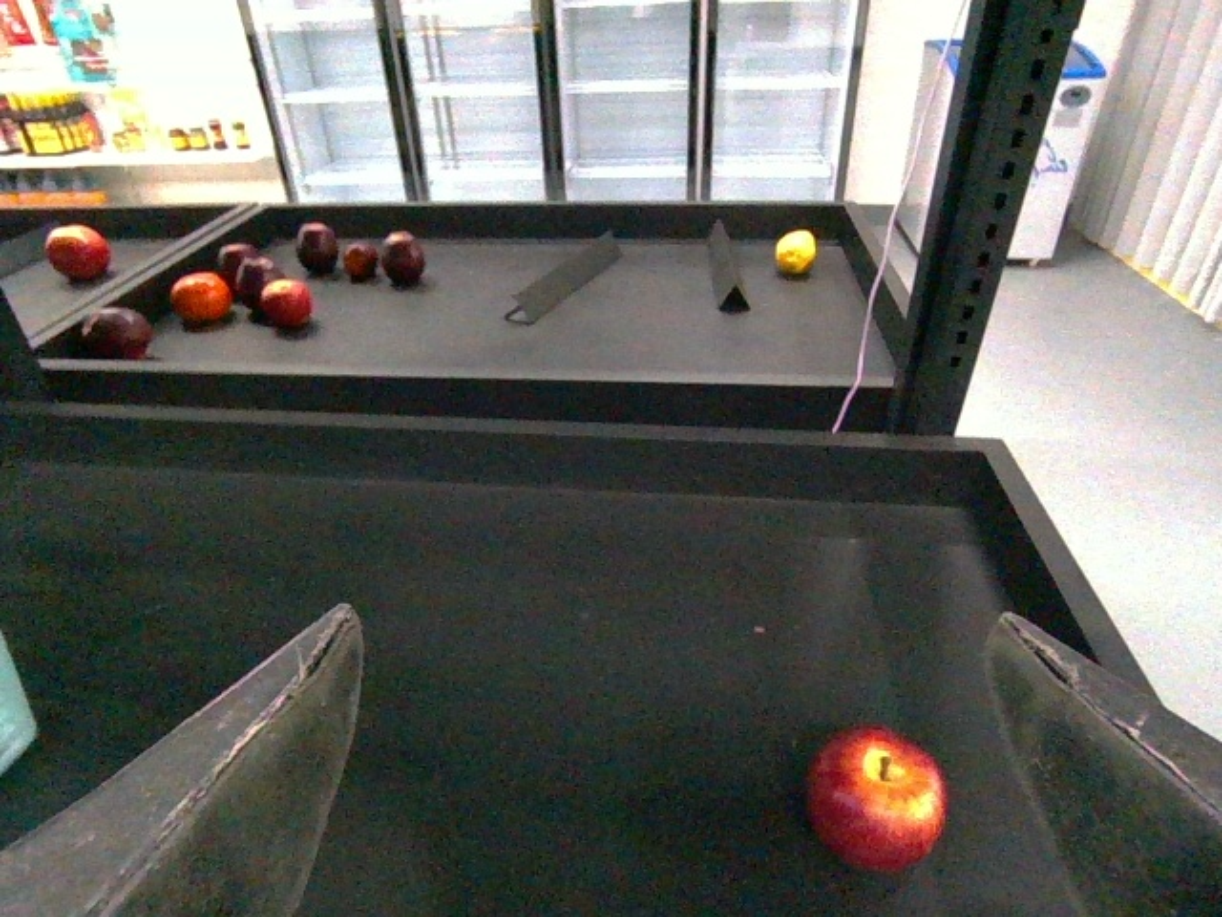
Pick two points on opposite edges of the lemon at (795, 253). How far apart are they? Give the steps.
True size ≈ 8.4 cm
Opposite edges: (795, 230), (795, 277)
Apparent size = 277 - 230 = 47 px
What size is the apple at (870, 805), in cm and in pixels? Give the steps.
True size ≈ 8.2 cm
Opposite edges: (838, 854), (912, 743)
Apparent size = √((912 - 838)² + (854 - 743)²) = 133 px
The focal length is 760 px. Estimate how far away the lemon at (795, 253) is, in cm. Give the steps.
Distance = focal length · true size / apparent size = 760 · 8.4 / 47 = 135.8 cm
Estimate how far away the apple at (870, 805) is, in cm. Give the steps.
Distance = focal length · true size / apparent size = 760 · 8.2 / 133 = 46.9 cm
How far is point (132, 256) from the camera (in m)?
1.555
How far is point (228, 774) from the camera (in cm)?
7.1
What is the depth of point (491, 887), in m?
0.472
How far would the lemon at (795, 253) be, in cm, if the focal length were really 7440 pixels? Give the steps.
Distance = focal length · true size / apparent size = 7440 · 8.4 / 47 = 1329.7 cm
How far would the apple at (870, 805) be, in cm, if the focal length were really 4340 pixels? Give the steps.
Distance = focal length · true size / apparent size = 4340 · 8.2 / 133 = 267.6 cm
